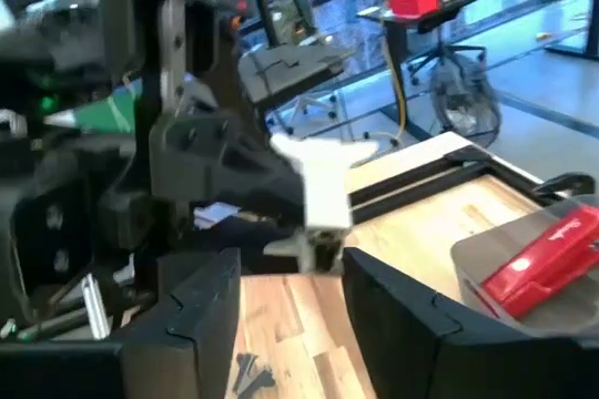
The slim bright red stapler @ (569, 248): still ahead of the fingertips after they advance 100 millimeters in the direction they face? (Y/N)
Y
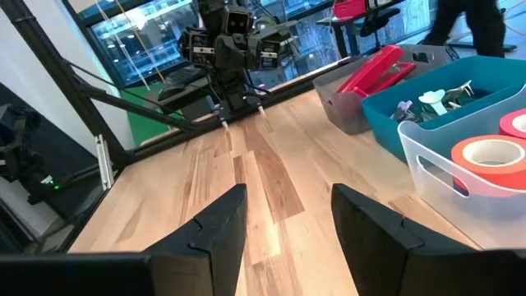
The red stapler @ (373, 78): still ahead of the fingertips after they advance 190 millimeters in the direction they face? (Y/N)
Y
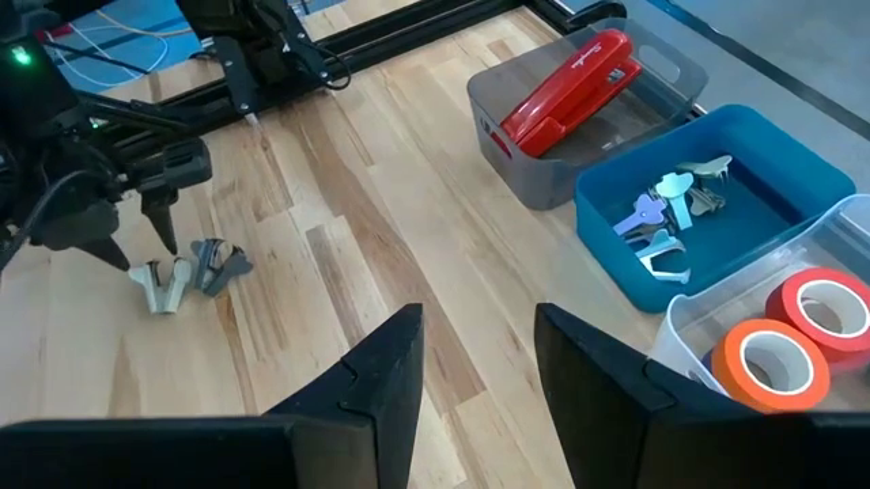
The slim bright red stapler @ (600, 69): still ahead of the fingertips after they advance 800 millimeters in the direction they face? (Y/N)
N
